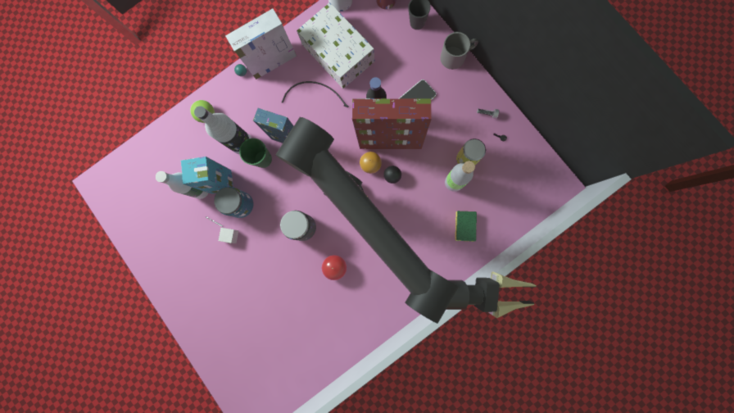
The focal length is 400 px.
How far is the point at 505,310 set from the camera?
862 millimetres

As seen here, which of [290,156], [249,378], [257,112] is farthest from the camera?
[249,378]

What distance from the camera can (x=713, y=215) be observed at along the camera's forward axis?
1.820 metres

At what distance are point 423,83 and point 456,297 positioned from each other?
0.766m

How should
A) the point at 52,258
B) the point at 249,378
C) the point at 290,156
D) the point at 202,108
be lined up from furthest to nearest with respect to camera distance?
1. the point at 52,258
2. the point at 249,378
3. the point at 202,108
4. the point at 290,156

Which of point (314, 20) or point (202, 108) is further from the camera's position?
point (314, 20)

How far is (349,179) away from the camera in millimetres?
775

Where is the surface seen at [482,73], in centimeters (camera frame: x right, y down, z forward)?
(37.9, -43.5, 131.3)

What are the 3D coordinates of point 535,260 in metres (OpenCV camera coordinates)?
(0.770, 0.245, 1.837)

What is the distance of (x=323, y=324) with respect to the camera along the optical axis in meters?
1.246

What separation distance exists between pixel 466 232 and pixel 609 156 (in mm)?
433

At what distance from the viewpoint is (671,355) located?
176.2 cm

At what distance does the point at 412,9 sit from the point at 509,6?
1.211 feet

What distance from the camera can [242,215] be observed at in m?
1.257

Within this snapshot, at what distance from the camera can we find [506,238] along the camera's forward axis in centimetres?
124.9

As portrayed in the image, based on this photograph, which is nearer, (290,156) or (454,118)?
(290,156)

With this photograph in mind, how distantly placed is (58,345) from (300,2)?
6.670 feet

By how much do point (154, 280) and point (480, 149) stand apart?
1.094 m

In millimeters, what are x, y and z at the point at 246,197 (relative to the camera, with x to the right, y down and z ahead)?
(-371, -27, 1241)

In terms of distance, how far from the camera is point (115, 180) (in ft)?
4.374

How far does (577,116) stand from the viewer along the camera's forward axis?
3.568ft

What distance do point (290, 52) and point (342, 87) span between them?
8.06 inches

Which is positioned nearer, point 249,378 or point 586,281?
point 249,378
